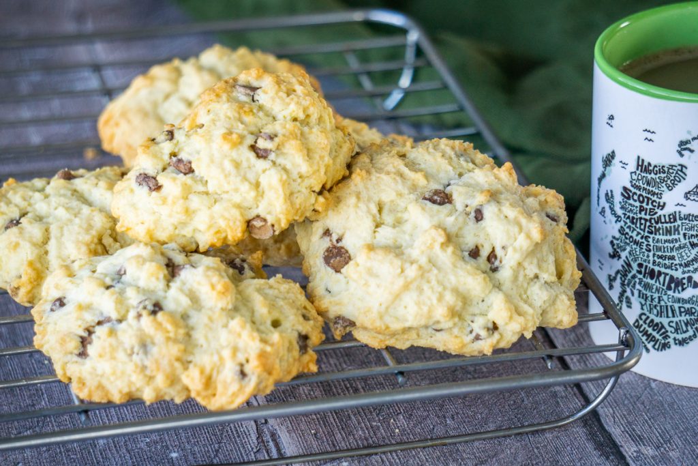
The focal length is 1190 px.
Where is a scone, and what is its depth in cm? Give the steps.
Pixel: (174, 327)
Edge pixels: (33, 316), (322, 338)
Size in the image = sqrt((322 - 33)^2 + (338 - 316)^2) = 290 px
True size: about 8.5 cm
Depth = focal length * true size / size in the image = 1190 * 8.5 / 290 = 34.9 cm
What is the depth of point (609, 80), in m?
0.38
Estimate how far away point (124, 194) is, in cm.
36.8
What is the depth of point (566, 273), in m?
0.38
